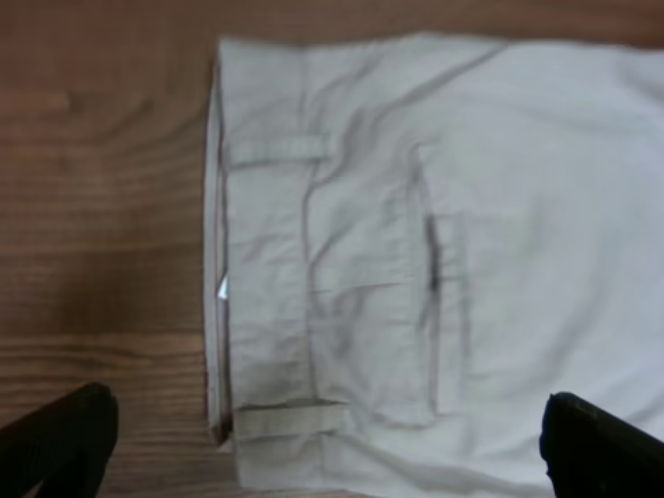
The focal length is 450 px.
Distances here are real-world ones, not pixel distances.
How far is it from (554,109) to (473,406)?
6.73 inches

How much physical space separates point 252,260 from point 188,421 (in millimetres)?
90

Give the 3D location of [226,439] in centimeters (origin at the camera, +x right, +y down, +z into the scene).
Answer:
(-5.5, 10.0, 23.4)

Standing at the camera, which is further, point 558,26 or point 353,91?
point 558,26

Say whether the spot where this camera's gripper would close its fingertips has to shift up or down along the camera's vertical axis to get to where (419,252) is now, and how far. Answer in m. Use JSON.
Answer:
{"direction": "up", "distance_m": 0.032}

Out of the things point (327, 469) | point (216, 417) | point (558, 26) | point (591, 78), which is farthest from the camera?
point (558, 26)

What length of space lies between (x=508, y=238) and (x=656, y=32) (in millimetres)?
210

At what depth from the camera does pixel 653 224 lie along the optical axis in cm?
27.5

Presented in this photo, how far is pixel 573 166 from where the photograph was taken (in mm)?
257

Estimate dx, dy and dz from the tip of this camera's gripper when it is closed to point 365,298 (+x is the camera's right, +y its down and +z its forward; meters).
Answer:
(0.018, -0.010, 0.130)

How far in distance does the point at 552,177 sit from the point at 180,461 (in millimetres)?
252

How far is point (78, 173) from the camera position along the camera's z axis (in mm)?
228

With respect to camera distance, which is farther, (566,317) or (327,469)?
(566,317)

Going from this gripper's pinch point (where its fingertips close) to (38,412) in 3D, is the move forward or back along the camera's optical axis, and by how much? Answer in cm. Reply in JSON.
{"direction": "back", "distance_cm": 1.9}

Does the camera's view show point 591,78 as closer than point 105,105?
No

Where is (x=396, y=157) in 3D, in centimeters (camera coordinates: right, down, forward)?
(3.3, -4.7, 23.1)

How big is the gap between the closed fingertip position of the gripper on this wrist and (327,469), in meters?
0.138

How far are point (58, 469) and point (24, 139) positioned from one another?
0.204 meters

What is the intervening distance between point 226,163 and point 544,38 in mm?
224

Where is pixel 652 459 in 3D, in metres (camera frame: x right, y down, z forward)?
(0.047, 0.031, 0.065)

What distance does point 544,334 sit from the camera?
0.242 m

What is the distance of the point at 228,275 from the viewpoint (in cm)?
22.7

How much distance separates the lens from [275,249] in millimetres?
227

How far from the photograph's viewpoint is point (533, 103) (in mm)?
251

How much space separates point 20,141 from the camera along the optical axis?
22.3 cm

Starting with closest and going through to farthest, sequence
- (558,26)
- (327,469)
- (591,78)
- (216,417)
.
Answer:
(327,469), (216,417), (591,78), (558,26)

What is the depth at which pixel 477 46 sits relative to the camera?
254mm
